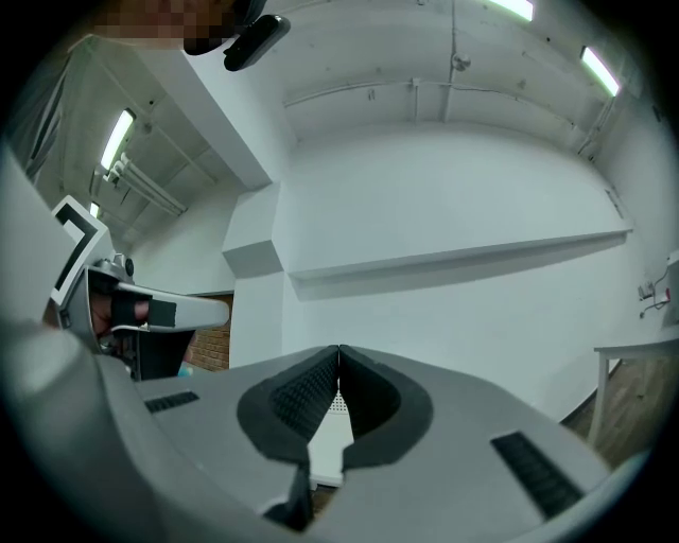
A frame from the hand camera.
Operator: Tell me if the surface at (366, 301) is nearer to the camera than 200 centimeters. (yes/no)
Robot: Yes
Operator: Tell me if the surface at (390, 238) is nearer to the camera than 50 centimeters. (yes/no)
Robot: No
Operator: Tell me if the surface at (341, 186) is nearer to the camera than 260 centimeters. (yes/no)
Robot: Yes
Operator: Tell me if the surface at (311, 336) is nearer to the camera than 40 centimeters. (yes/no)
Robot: No
